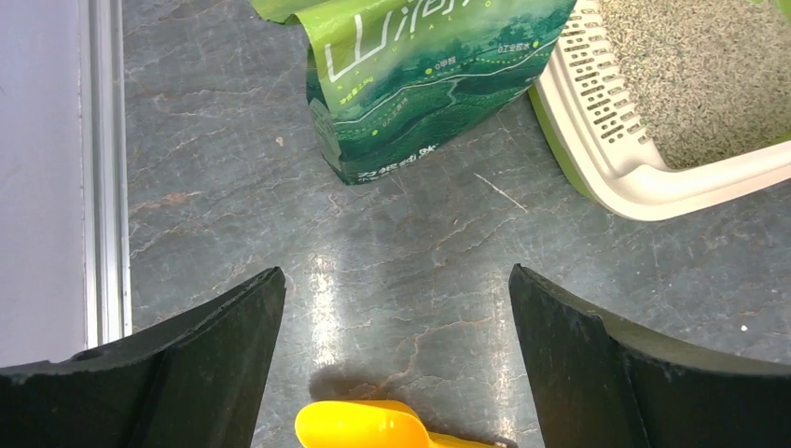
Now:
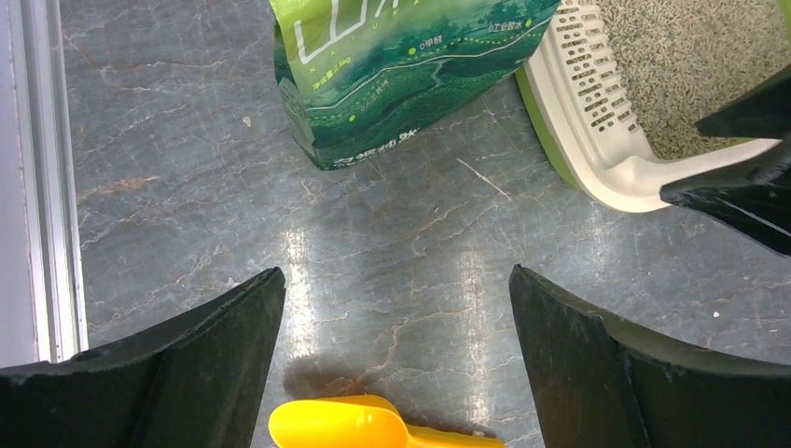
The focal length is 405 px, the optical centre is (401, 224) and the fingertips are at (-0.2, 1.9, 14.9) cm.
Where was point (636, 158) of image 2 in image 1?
[647, 166]
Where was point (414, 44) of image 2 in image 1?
[430, 65]
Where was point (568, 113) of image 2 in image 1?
[578, 126]
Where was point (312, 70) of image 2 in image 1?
[340, 87]
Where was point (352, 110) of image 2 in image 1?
[374, 125]
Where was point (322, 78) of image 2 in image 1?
[348, 95]
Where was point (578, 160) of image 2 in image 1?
[590, 170]
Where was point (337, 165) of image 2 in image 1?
[361, 179]
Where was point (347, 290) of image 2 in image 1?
[370, 299]
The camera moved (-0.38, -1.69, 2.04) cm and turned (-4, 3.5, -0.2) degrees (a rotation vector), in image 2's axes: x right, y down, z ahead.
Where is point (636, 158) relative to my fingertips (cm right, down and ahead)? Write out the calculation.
Match in image 1: (647, 166)
Lens distortion: small
With the camera's turn undone = (647, 166) rotated by (4, -3.5, 0.2) degrees = (617, 140)
Disparity in x = 617 - 636 = -19 px
Pixels from centre = 617 - 401 = 216 px
Depth = (focal length * move right - pixels from centre * move ahead) / disparity = (405 * (-0.38) - 216 * 2.04) / (-19) = (-153.9 - 440.64) / (-19) = -594.54 / (-19) = 31.3 cm
Right of the camera: about 18.4 cm
Down from the camera: about -5.2 cm
Offset = (right, down, depth) - fingertips = (18.4, -5.2, 31.3) - (-0.2, 1.9, 14.9) = (18.6, -7.1, 16.4) cm
Between the fingers? no
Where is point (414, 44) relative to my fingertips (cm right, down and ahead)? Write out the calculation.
Match in image 1: (430, 65)
Lens distortion: small
With the camera's turn undone = (430, 65) rotated by (4, -3.5, 0.2) degrees = (406, 32)
Disparity in y = 32 - 44 = -12 px
Pixels from centre = 32 - 224 = -192 px
Depth = (focal length * move down - pixels from centre * move ahead) / disparity = (405 * (-1.69) - (-192) * 2.04) / (-12) = (-684.45 - (-391.68)) / (-12) = -292.77 / (-12) = 24.4 cm
Right of the camera = (x - centre x) * depth / focal length = (414 - 401) * 24.4 / 405 = 0.8 cm
Down from the camera = (y - centre y) * depth / focal length = (44 - 224) * 24.4 / 405 = -10.8 cm
Offset = (right, down, depth) - fingertips = (0.8, -10.8, 24.4) - (-0.2, 1.9, 14.9) = (1.0, -12.7, 9.5) cm
Between the fingers? no
